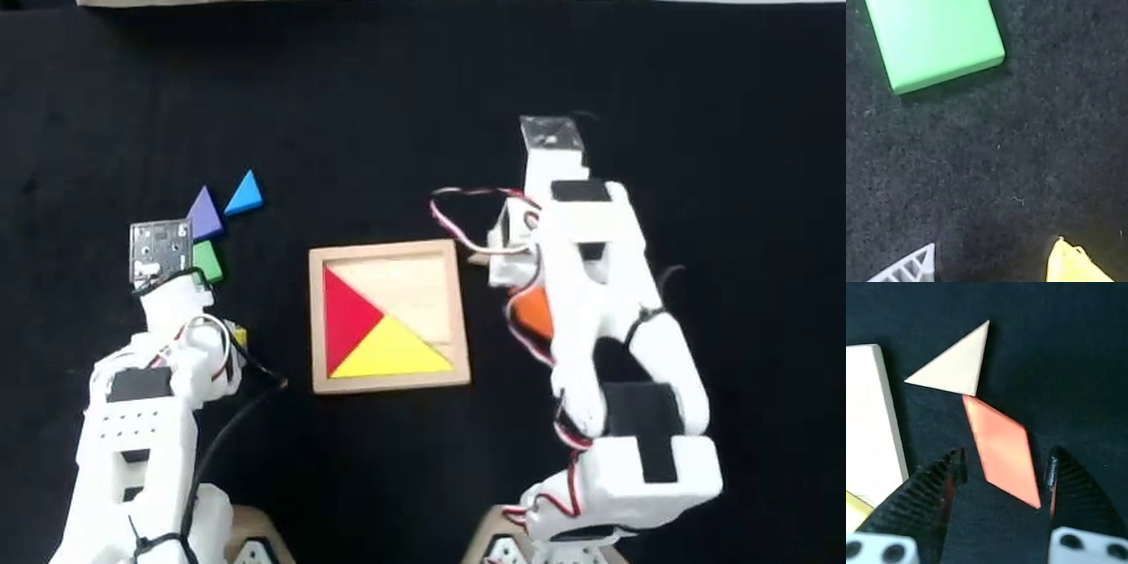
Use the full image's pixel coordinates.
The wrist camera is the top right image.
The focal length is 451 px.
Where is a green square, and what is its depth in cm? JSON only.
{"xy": [930, 21], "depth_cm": 14.8}
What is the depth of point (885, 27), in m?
0.15
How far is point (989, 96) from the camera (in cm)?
15.7
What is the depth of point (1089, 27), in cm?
15.8
